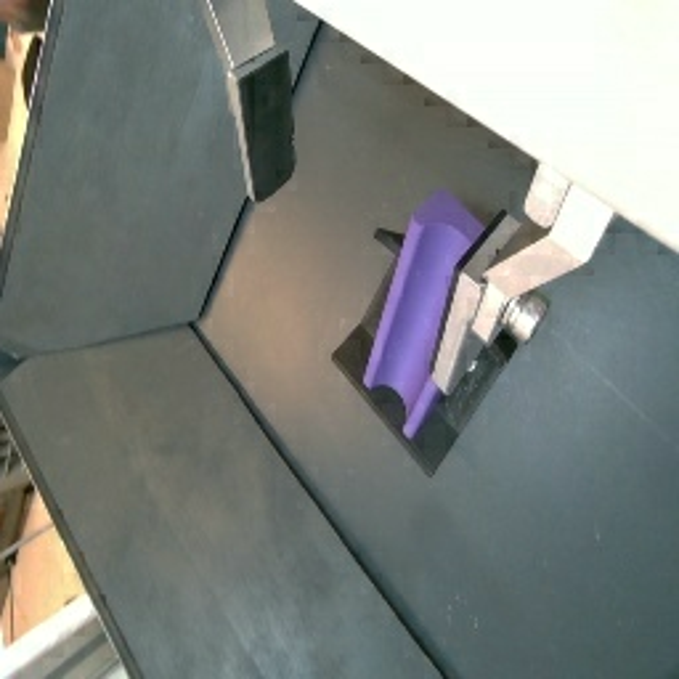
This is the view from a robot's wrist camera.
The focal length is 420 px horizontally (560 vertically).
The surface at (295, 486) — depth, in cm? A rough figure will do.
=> 45 cm
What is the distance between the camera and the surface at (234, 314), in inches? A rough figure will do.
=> 19 in
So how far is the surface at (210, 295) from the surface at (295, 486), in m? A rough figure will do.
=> 0.20 m
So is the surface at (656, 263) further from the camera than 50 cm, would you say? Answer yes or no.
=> no
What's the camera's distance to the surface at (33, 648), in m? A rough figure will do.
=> 0.40 m
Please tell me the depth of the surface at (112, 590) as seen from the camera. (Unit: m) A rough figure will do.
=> 0.41 m
